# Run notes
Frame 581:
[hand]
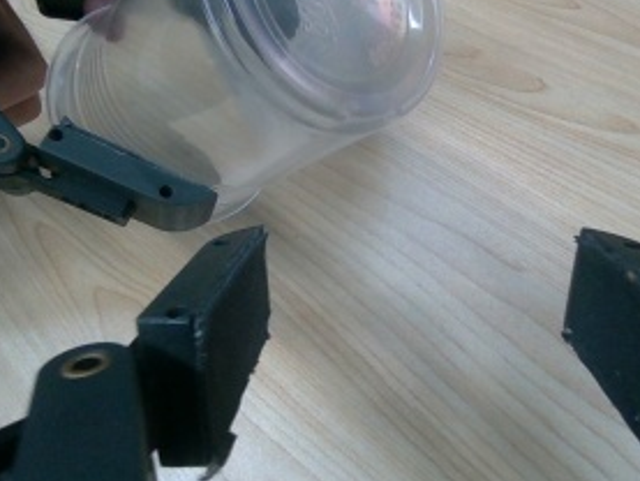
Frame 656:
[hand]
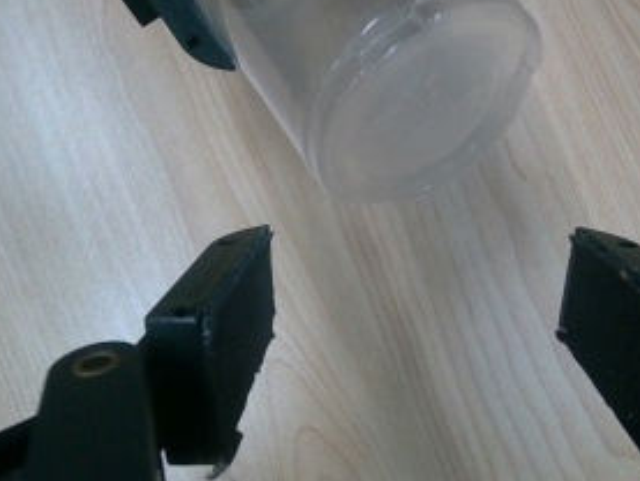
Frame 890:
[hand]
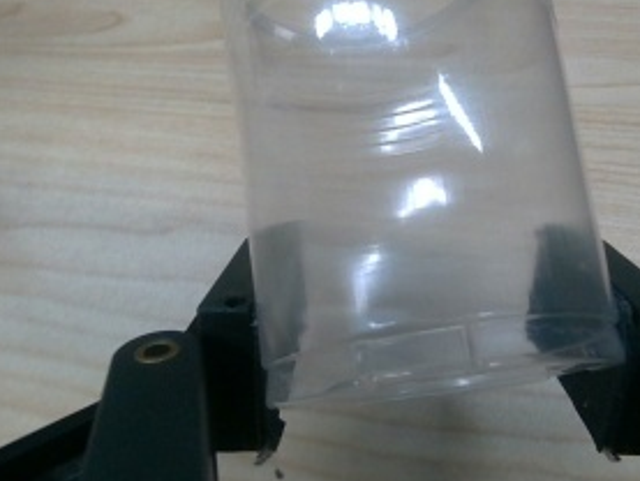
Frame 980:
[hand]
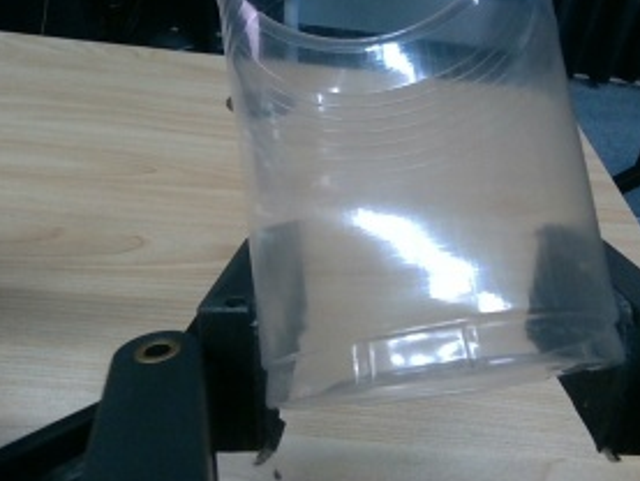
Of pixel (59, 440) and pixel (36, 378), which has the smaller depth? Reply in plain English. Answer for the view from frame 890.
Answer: Pixel (59, 440) is the nearer one.
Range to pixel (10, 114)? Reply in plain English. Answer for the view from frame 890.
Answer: Roughly 18.5 cm from the viewpoint.
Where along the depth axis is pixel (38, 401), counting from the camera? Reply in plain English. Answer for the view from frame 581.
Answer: 6.3 cm, roughly.
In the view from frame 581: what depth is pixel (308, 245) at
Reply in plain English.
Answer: Close to 23.4 cm.
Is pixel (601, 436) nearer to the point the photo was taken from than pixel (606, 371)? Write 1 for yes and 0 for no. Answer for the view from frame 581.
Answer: 0
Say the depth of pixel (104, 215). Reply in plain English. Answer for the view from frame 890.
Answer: 16.2 cm from the camera.
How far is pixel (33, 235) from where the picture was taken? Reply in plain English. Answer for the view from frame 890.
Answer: It's 16.0 cm away.
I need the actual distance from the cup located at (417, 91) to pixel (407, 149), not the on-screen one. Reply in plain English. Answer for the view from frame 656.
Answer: Straight line: 1.5 cm.
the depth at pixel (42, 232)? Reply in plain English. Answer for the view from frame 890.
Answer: Its depth is about 16.0 cm.
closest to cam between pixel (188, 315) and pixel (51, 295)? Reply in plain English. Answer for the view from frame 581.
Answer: Pixel (188, 315) is in front.
